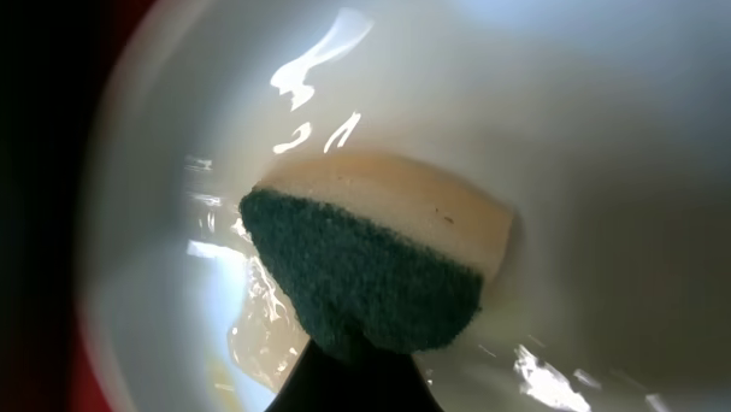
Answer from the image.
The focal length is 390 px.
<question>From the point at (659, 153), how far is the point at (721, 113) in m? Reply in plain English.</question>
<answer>Approximately 0.012 meters.</answer>
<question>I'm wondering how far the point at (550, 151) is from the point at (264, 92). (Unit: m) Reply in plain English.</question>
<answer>Somewhere around 0.061 meters.</answer>
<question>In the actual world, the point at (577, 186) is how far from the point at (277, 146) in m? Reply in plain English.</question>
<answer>I'd say 0.064 meters.</answer>
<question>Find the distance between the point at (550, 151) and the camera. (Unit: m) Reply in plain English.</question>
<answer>It's about 0.080 meters away.</answer>
